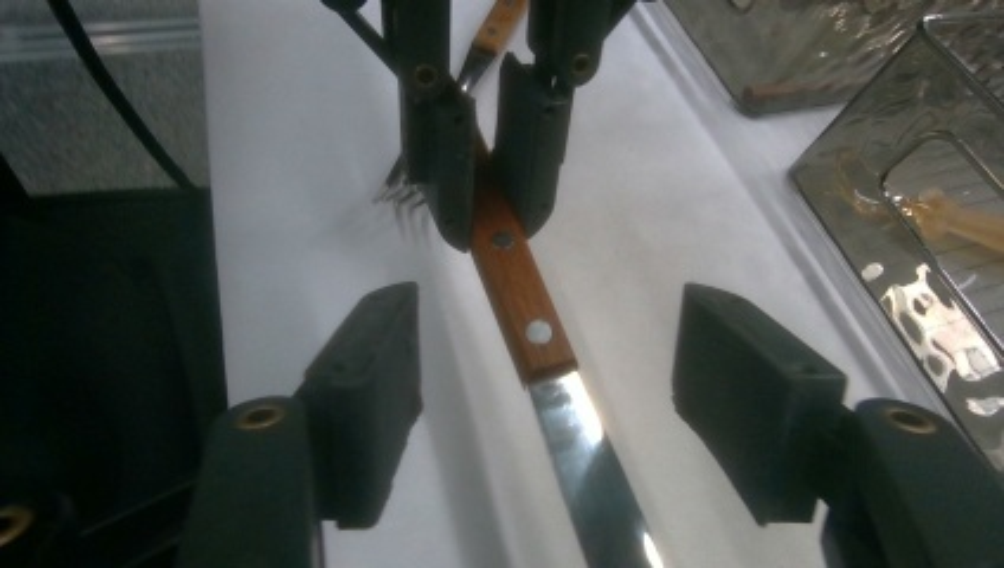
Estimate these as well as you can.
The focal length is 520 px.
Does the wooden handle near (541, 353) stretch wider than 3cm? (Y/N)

N

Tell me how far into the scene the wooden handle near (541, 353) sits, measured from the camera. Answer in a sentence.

The wooden handle near (541, 353) is at a depth of 12cm.

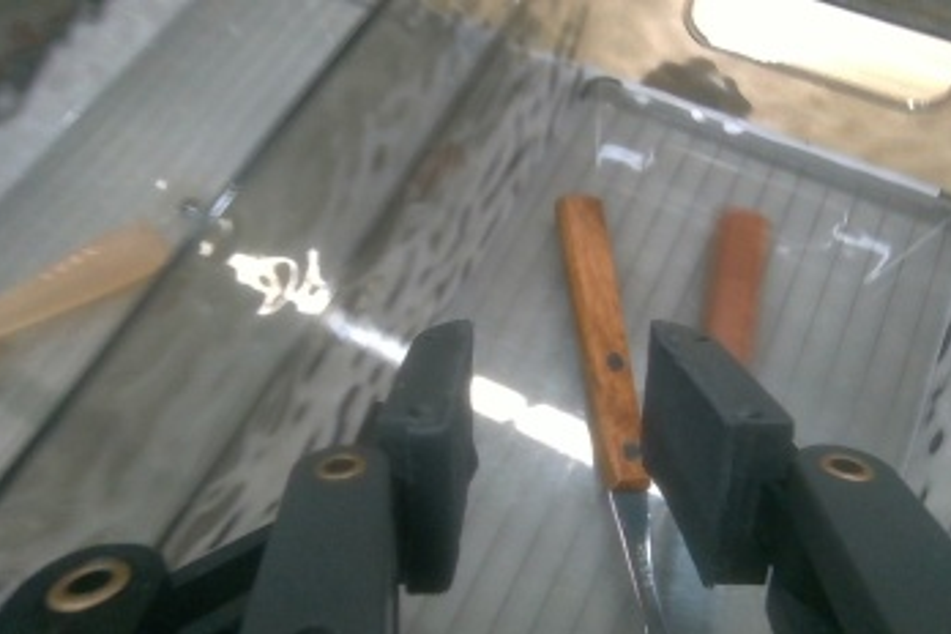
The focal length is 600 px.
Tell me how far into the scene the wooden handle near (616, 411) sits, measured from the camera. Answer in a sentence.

The wooden handle near (616, 411) is at a depth of 18cm.

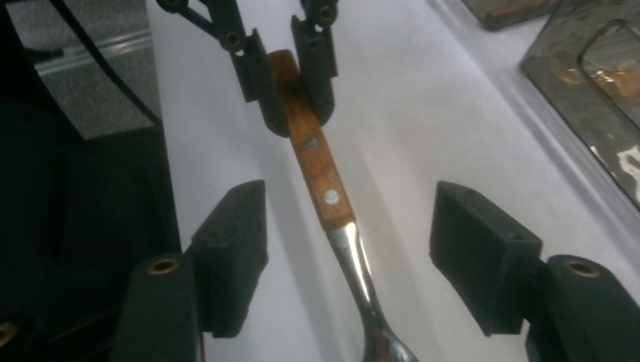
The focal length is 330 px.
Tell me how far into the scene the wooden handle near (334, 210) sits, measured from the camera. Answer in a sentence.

The wooden handle near (334, 210) is at a depth of 13cm.

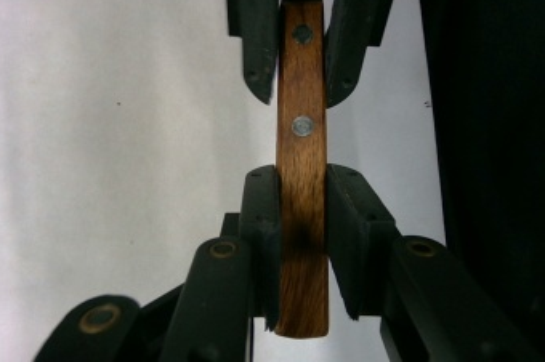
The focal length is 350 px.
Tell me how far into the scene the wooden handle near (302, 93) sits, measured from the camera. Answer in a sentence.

The wooden handle near (302, 93) is at a depth of 9cm.

